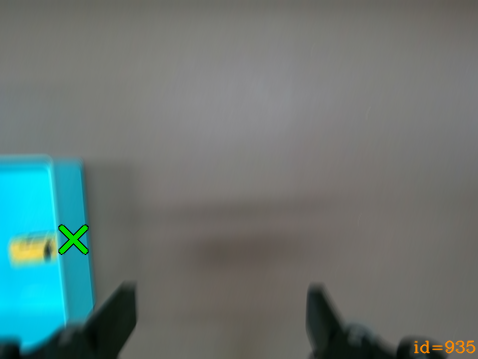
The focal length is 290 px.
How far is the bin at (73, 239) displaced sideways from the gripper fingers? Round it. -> left: 28 centimeters
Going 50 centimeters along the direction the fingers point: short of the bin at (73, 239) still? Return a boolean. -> false
